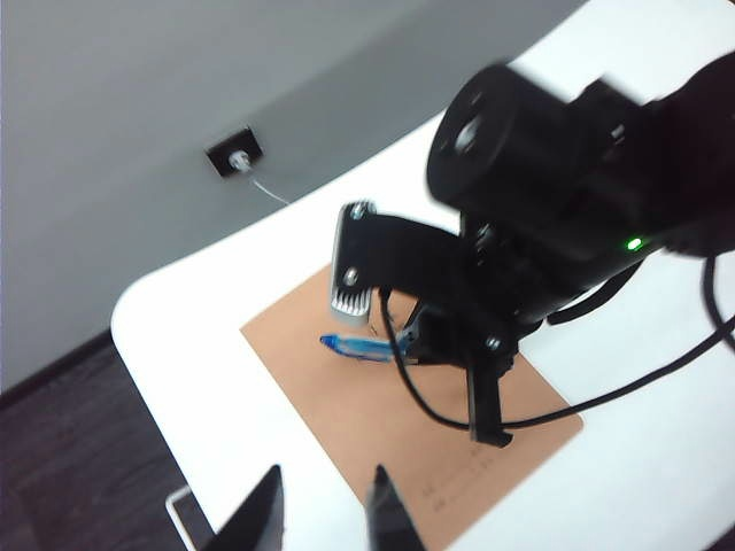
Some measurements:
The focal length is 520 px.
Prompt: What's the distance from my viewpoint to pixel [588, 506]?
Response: 40.6 centimeters

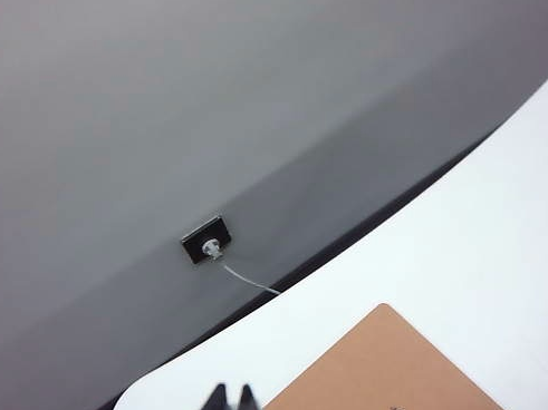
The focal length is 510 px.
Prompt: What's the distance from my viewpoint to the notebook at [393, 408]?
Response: 43.4 centimeters

